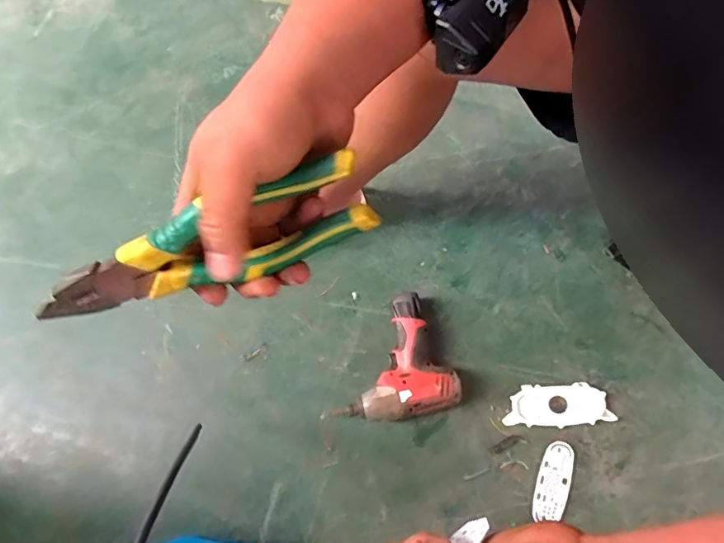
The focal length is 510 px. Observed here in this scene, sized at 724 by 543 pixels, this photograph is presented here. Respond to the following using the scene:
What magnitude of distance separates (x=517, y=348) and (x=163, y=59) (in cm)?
85.3

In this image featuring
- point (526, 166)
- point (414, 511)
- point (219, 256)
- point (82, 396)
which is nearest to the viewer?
point (219, 256)

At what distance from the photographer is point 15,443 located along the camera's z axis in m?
0.768

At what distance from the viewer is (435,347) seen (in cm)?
76.8

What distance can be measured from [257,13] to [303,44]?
886 mm

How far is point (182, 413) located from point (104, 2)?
829 mm

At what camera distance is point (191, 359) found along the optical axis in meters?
0.804

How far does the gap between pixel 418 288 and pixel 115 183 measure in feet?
1.898

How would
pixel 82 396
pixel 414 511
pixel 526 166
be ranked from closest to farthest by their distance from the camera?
pixel 414 511
pixel 82 396
pixel 526 166

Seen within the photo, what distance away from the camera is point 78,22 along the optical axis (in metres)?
1.021

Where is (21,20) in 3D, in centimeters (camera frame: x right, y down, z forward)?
(-67.0, -49.5, 100.7)

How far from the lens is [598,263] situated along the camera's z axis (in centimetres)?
80.4

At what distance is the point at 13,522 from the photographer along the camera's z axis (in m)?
0.744

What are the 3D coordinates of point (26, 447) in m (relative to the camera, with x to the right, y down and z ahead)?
(-0.504, 0.264, 0.766)

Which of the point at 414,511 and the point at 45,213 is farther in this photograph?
the point at 45,213

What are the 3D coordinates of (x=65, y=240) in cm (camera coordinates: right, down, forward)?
(-52.5, -5.5, 90.5)

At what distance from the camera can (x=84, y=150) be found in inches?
36.31

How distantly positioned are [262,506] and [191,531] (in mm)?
97

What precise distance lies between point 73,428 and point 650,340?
87.3cm

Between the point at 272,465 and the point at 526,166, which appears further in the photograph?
the point at 526,166

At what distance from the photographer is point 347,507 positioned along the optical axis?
718mm

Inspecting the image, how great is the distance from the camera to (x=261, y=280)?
30.0cm

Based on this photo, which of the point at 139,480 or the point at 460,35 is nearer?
the point at 460,35
